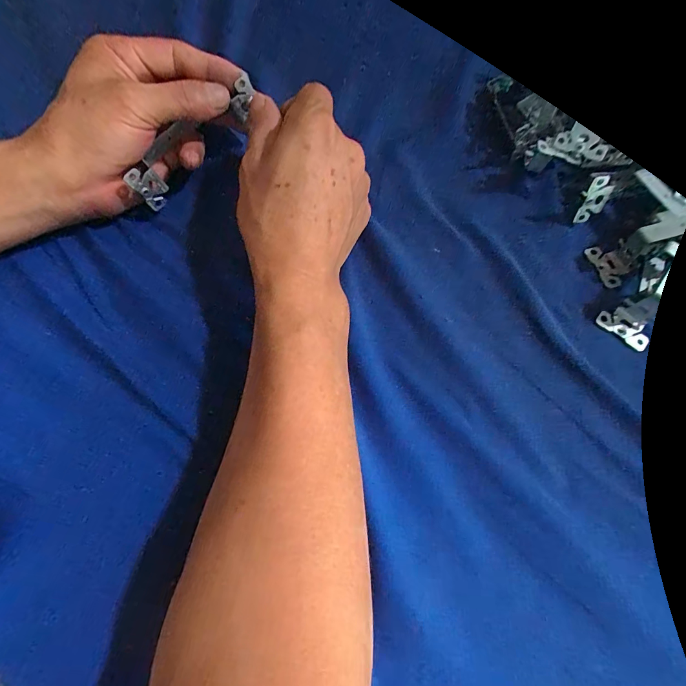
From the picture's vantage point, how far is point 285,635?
13.2cm

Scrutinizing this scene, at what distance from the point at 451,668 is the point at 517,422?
0.417ft

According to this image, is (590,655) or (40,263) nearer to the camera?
(590,655)

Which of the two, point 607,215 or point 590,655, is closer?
point 590,655

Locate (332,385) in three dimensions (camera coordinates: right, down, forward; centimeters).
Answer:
(-0.5, 2.1, 18.8)

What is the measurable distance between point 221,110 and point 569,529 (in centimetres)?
33.4

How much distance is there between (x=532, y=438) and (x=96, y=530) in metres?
0.25

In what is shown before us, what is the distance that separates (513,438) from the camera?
0.716ft

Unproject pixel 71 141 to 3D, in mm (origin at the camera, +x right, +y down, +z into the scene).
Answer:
(-162, -120, 226)

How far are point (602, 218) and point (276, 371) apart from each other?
24.8 cm

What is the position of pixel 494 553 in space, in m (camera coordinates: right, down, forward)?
(0.079, 0.110, 0.199)

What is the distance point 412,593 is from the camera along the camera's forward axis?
0.20 meters

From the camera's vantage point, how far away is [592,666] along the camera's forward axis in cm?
18.2

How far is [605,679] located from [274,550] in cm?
17.4

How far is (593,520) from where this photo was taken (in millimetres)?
203

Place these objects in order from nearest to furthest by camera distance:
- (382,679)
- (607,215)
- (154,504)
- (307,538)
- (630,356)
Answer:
(307,538) → (382,679) → (154,504) → (630,356) → (607,215)

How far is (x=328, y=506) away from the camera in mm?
157

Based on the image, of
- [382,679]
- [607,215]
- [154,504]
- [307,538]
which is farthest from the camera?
[607,215]

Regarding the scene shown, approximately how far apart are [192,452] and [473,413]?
166 mm

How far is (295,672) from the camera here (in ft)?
0.41

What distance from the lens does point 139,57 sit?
242 millimetres

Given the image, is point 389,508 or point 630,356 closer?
point 389,508

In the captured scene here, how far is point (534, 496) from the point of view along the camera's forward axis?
20.7cm
